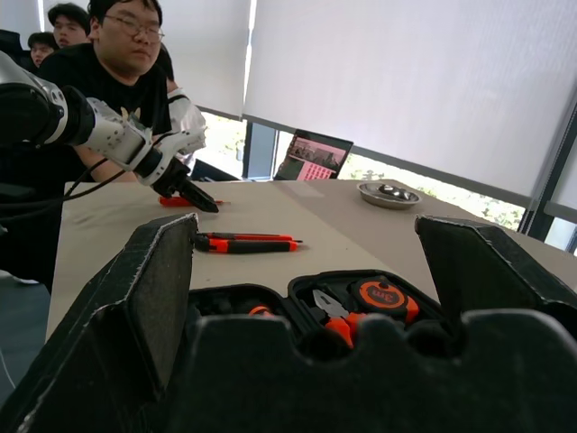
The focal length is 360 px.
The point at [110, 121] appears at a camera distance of 44.2cm.
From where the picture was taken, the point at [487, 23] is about 89.2cm away.
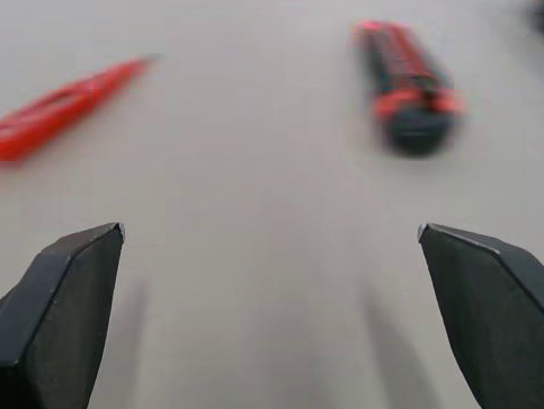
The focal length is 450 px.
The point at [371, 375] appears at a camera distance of 12.4cm.
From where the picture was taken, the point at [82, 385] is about 7.2cm away.
